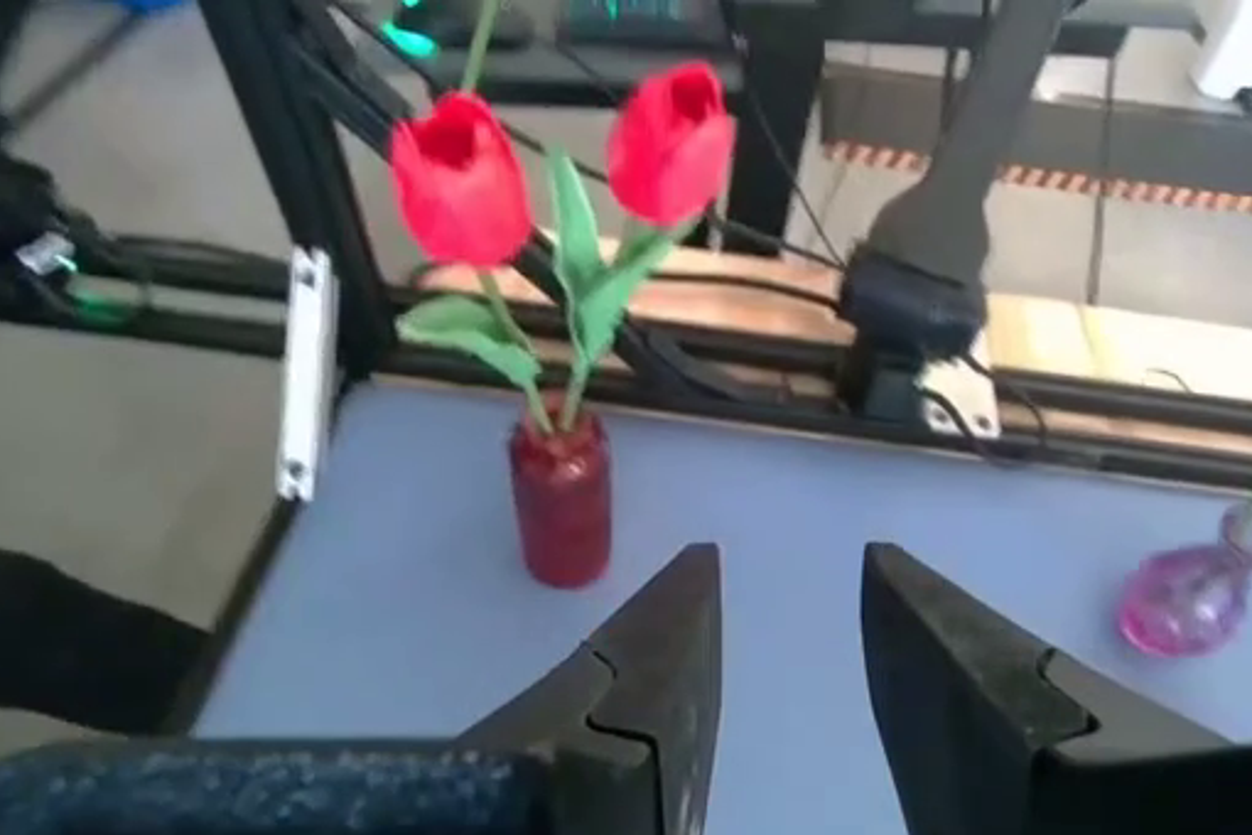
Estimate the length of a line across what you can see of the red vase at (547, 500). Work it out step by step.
Physical size ≈ 5.0 cm
Endpoints: (513, 502), (609, 498)
Size in the image = √((609 − 513)² + (502 − 498)²) = 96 px
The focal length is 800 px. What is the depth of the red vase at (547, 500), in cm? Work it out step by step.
Depth = focal length × physical size / size in the image = 800 × 5.0 / 96 = 41.7 cm
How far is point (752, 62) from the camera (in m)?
0.73
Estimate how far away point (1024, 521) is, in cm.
53.6
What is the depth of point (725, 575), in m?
0.49
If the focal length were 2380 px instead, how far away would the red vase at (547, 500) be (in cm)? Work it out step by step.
Depth = focal length × physical size / size in the image = 2380 × 5.0 / 96 = 124.0 cm
